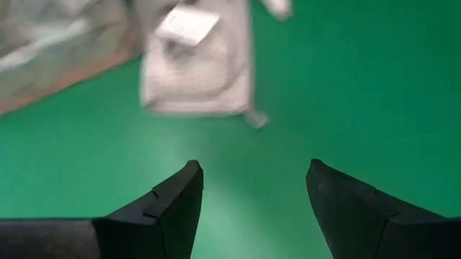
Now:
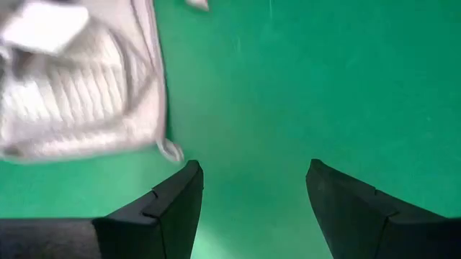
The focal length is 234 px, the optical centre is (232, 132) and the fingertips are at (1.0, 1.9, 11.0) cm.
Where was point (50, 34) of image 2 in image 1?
[190, 30]
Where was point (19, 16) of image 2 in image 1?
[174, 19]
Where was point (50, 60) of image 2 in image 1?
[188, 48]
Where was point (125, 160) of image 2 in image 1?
[222, 120]
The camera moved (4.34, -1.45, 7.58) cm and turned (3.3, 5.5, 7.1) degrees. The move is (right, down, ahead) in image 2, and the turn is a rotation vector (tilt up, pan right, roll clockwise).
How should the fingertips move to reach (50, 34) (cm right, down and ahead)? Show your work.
Same point in image 1: (190, 30)
Lens distortion: small
Corrected for the turn = (190, 30) rotated by (-3.3, -5.5, -7.1) degrees = (156, 51)
Disparity in x = 156 − 50 = 106 px
Pixels from centre = 156 − 232 = -76 px
Depth = (focal length × move right − pixels from centre × move ahead) / disparity = (234 × 4.34 − (-76) × 7.58) / 106 = (1015.56 − (-576.08)) / 106 = 1591.64 / 106 = 15.0 cm
Right of the camera ≈ -11.9 cm
Down from the camera ≈ -6.4 cm
Offset = (right, down, depth) − fingertips = (-11.9, -6.4, 15.0) − (1.0, 1.9, 11.0) = (-12.9, -8.3, 4.0) cm
Between the fingers? no
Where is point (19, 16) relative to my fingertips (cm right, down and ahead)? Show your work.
Same point in image 1: (174, 19)
Lens distortion: small
Corrected for the turn = (174, 19) rotated by (-3.3, -5.5, -7.1) degrees = (138, 41)
Disparity in x = 138 − 19 = 119 px
Pixels from centre = 138 − 232 = -94 px
Depth = (focal length × move right − pixels from centre × move ahead) / disparity = (234 × 4.34 − (-94) × 7.58) / 119 = (1015.56 − (-712.52)) / 119 = 1728.08 / 119 = 14.5 cm
Right of the camera ≈ -13.4 cm
Down from the camera ≈ -7.2 cm
Offset = (right, down, depth) − fingertips = (-13.4, -7.2, 14.5) − (1.0, 1.9, 11.0) = (-14.4, -9.1, 3.5) cm
Between the fingers? no
